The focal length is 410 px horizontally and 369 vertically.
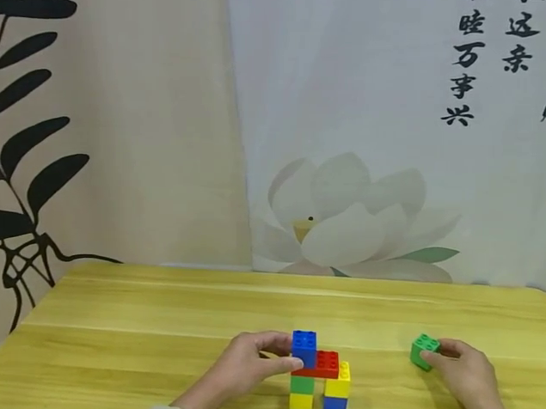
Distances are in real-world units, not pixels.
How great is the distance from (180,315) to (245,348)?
259mm

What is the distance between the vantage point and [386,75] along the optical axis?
640mm

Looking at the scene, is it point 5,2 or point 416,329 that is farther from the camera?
point 416,329

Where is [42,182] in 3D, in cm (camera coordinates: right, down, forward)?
(-42.7, -4.6, 76.8)

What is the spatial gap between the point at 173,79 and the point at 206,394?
49.1 centimetres

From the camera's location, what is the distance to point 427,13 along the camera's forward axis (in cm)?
57.9

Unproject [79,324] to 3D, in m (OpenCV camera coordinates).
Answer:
(-0.332, 0.225, 0.736)

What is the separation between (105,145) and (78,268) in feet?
1.022

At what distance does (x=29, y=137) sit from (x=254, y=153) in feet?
1.246

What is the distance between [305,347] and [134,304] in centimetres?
38.0

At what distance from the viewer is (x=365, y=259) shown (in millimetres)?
841

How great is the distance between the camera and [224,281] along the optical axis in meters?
0.850

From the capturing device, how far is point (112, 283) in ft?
2.736

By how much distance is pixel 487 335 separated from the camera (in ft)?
2.336

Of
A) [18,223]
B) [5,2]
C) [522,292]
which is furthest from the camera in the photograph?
[522,292]

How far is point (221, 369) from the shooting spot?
20.37 inches

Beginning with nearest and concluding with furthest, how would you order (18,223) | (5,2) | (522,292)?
(5,2) → (18,223) → (522,292)

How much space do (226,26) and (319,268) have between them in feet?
1.799

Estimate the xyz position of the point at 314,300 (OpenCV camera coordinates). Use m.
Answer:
(0.080, 0.201, 0.810)

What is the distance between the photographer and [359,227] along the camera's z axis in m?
0.797

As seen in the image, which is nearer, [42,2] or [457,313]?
[42,2]

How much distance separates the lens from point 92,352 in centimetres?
68.3
